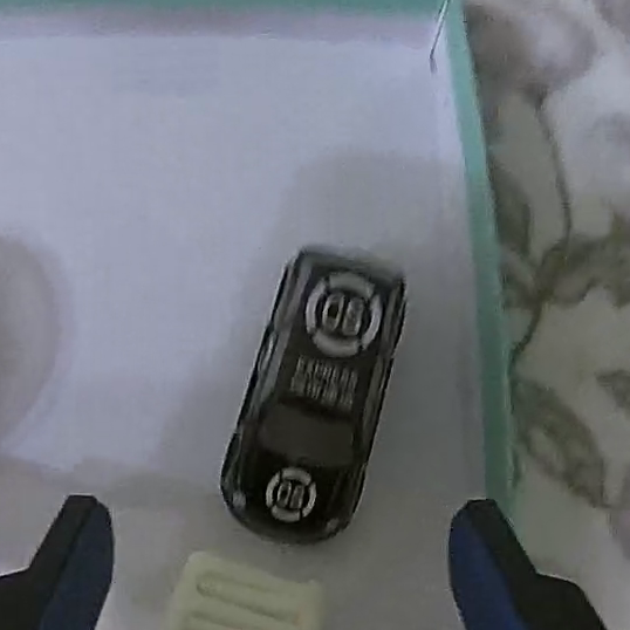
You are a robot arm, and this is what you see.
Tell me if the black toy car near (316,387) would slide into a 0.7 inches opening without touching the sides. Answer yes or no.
no
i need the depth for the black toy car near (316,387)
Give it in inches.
Roughly 6.4 inches from the viewpoint.
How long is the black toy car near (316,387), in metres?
I'd guess 0.070 metres.
